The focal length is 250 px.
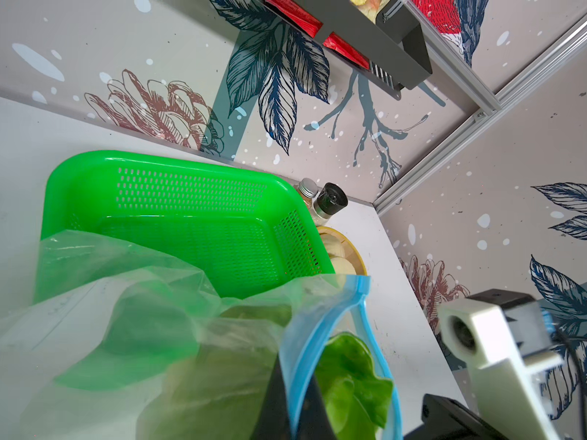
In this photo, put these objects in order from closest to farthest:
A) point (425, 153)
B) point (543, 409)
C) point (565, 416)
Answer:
1. point (543, 409)
2. point (565, 416)
3. point (425, 153)

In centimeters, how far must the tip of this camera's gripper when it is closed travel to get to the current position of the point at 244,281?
35.8

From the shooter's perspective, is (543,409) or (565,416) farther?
(565,416)

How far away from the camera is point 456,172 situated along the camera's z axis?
0.755 meters

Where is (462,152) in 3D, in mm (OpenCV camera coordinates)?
(503, -189, 748)

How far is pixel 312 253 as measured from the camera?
45.7 cm

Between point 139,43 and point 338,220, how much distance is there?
57.4 cm

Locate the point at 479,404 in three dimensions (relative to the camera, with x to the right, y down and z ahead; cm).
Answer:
(12.8, 11.9, 17.5)

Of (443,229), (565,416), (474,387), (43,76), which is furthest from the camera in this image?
(443,229)

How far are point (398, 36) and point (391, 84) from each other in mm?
118

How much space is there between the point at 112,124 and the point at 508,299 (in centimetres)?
65.0

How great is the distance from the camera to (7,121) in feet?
1.191

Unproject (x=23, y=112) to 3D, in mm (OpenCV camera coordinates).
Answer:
(-435, -163, 384)

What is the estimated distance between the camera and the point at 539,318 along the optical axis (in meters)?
0.145

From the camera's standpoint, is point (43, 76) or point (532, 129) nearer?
point (43, 76)

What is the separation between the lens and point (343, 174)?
81.1cm

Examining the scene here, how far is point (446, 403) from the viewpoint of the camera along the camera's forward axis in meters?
0.185

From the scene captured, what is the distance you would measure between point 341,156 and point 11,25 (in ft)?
2.295

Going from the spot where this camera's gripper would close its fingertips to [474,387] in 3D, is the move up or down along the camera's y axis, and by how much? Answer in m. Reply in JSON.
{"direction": "down", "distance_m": 0.058}

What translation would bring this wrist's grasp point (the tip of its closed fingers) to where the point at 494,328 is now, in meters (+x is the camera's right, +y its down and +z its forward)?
(0.116, 0.009, 0.049)

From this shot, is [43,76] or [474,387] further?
[43,76]

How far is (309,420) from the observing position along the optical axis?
0.063m

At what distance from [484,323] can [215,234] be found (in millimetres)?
403

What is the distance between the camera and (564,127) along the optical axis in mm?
576

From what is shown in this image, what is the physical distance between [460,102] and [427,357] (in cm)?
63.9

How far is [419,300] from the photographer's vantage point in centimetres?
79.6

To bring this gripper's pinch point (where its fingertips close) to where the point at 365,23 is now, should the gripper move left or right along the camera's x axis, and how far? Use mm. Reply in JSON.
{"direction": "right", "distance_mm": 94}
